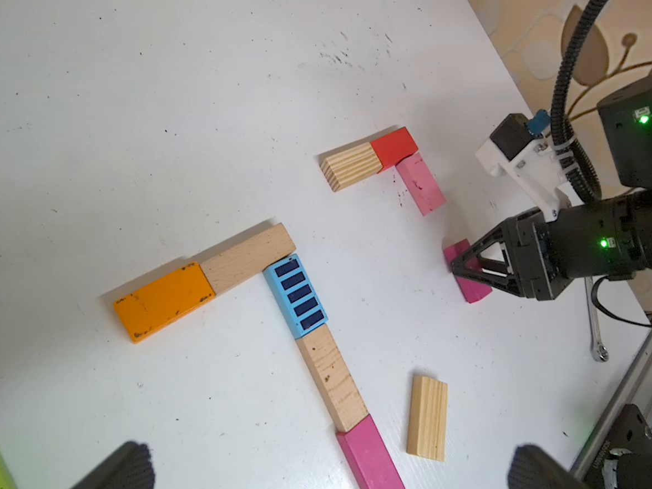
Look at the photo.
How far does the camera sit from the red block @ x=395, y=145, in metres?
The red block @ x=395, y=145 lies at roughly 0.397 m from the camera.

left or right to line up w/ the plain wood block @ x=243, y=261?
With respect to the fingers, the plain wood block @ x=243, y=261 is located on the left.

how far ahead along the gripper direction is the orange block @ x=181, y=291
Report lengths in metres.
Projected onto the approach axis, the distance from the fingertips to the orange block @ x=181, y=291 comes to 0.153 m.

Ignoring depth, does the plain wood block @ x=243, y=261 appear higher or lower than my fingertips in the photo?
The plain wood block @ x=243, y=261 is higher in the photo.

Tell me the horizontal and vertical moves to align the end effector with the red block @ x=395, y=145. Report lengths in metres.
The gripper is lined up with the red block @ x=395, y=145 once it moves 0.067 m to the right and 0.003 m up.

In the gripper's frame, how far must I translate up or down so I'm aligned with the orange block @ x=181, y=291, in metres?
The up/down move of the end effector in its own frame that lines it up with the orange block @ x=181, y=291 is 0.049 m down.

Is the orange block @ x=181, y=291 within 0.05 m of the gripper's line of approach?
No.

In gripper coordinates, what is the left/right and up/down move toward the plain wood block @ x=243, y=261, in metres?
Aligning the claw with the plain wood block @ x=243, y=261 in the gripper frame takes 0.068 m to the left and 0.045 m down.

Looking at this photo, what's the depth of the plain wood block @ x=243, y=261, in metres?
The plain wood block @ x=243, y=261 has a depth from the camera of 0.282 m.

